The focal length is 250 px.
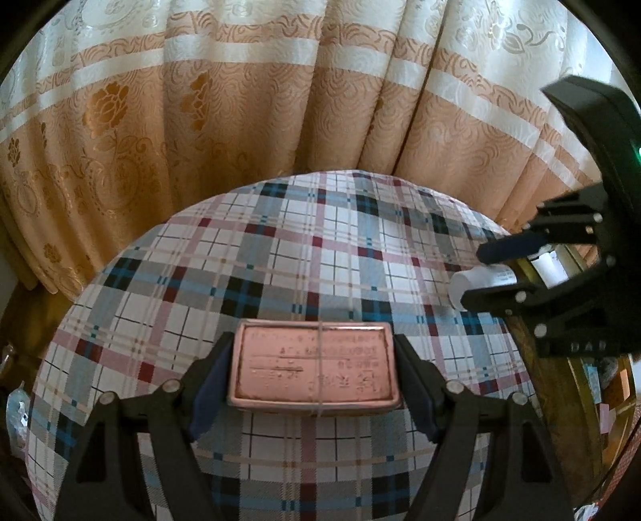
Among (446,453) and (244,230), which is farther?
(244,230)

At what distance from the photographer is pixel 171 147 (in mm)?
242

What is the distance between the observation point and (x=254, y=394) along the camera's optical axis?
90 mm

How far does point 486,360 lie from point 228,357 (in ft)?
0.557

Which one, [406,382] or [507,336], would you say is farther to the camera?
[507,336]

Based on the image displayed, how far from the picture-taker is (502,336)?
15.3cm

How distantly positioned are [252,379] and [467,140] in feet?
1.170

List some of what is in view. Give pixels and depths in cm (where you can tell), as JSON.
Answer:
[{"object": "counter", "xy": [281, 257], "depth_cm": 15.5}, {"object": "pink tin", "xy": [313, 367], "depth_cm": 9.9}, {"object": "gold tray", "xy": [561, 401]}]

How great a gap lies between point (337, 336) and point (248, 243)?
86 millimetres

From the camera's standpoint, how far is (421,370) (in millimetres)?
82

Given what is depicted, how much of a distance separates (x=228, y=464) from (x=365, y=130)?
33.5 cm

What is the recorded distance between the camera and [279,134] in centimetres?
26.5

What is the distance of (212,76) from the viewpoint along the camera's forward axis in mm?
226

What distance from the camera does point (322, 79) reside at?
0.226m

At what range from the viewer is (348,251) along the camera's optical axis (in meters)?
0.173

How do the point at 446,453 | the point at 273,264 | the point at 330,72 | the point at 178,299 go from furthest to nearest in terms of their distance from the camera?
1. the point at 330,72
2. the point at 273,264
3. the point at 178,299
4. the point at 446,453

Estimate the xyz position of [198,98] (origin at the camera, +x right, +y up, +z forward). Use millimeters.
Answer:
(-136, 208, 211)

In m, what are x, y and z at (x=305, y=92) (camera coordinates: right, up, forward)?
(-0.010, 0.208, 0.225)
